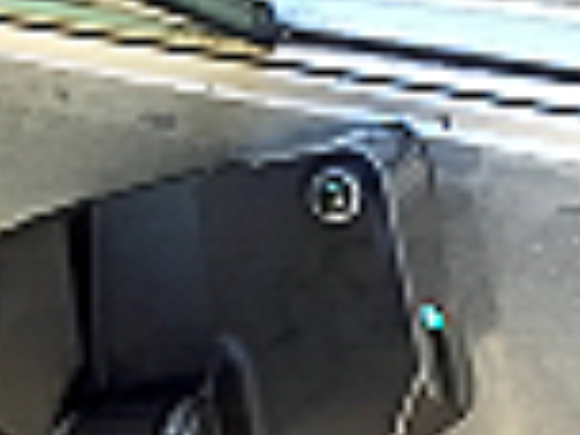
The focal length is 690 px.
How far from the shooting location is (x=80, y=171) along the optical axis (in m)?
1.188

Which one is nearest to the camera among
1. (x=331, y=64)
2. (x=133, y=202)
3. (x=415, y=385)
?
(x=415, y=385)

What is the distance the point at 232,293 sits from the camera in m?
0.777

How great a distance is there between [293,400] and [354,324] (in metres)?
0.113

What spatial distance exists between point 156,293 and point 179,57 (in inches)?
17.25

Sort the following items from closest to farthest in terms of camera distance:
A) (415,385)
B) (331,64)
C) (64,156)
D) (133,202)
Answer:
(415,385)
(133,202)
(331,64)
(64,156)

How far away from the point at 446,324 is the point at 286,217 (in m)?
0.218

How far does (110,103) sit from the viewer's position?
115.1 centimetres

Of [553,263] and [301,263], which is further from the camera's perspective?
[553,263]

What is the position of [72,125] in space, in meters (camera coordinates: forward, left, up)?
(1.187, 0.366, 0.156)

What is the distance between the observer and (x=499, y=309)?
94.4 cm

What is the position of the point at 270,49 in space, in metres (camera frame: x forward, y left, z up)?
(1.024, 0.027, 0.251)

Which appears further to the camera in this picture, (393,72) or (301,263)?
(393,72)

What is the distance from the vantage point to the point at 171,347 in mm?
812

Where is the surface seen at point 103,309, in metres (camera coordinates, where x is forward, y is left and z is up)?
(0.850, 0.224, -0.110)

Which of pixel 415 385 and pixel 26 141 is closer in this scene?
pixel 415 385

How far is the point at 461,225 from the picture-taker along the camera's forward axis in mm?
952

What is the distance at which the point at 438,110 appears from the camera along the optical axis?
0.939m

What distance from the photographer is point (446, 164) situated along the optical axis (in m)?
0.952

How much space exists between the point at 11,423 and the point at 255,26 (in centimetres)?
61.3

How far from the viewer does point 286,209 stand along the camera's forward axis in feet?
2.437

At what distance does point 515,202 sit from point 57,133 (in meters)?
0.767

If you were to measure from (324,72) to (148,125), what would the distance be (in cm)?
31.1
